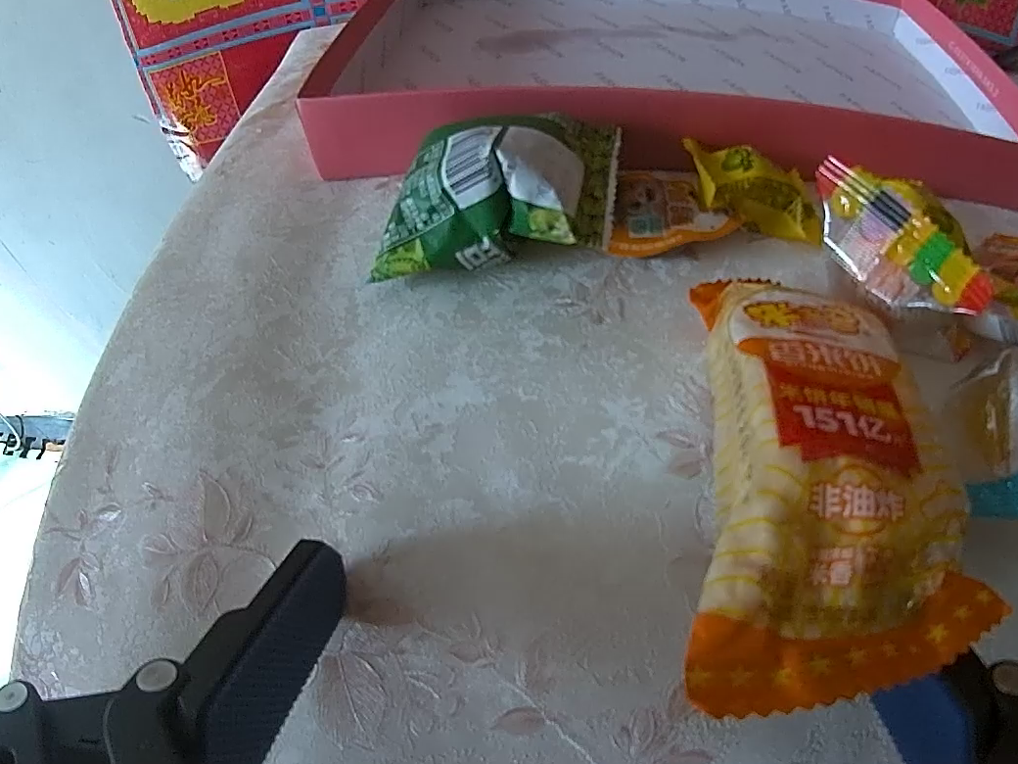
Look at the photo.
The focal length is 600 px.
If a person carried the green packet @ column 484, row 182 to the shallow pink tray @ column 804, row 63, would they be moving it farther from the camera or closer to the camera?
=> farther
To bring the green packet to the shallow pink tray @ column 804, row 63, is the motion to the right or to the left in the image?
=> right
To head to the green packet, should the shallow pink tray @ column 804, row 63 move down or up in the image?
=> down
